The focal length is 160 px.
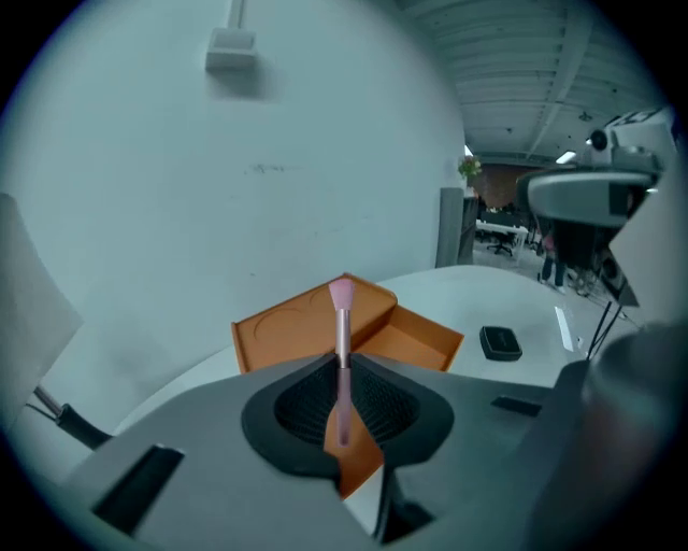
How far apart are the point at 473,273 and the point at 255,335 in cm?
58.5

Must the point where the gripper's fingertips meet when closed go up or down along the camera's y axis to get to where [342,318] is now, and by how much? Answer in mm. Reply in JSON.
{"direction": "up", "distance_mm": 23}

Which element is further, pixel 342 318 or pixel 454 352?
pixel 454 352

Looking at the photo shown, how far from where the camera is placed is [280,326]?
9.07 inches

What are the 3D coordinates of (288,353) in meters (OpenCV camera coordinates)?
(-0.067, 0.096, 0.185)

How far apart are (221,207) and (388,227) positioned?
1.564 ft

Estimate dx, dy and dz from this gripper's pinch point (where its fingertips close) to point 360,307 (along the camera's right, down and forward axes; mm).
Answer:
(20, -4, 146)

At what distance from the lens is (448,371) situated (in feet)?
0.636

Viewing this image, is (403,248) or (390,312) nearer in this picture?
(390,312)

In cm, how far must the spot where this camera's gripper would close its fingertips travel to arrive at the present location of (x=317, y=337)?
11.0

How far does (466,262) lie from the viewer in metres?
1.221

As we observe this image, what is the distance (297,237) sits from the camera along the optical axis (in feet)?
1.068

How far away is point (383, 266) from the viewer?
570 mm

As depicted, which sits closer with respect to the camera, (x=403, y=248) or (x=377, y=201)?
(x=377, y=201)

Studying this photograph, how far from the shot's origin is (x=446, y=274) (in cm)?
44.4

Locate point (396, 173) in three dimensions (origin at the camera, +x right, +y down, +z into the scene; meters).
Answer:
(0.183, -0.353, 0.491)

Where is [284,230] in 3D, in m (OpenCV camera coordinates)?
(-0.115, -0.089, 0.303)

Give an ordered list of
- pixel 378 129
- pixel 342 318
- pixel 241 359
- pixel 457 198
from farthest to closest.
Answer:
1. pixel 457 198
2. pixel 378 129
3. pixel 241 359
4. pixel 342 318

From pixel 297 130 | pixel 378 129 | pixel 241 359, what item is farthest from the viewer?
pixel 378 129

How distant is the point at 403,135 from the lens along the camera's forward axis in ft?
1.530

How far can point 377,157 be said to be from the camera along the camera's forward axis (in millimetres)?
415

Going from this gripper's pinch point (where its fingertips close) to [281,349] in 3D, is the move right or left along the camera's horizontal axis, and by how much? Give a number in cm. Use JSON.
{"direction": "left", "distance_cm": 8.8}

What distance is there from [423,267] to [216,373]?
0.948 meters

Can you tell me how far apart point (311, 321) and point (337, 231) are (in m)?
0.238

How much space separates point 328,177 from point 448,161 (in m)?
1.021

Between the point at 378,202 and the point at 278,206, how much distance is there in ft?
1.022

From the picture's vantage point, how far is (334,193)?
0.357 metres
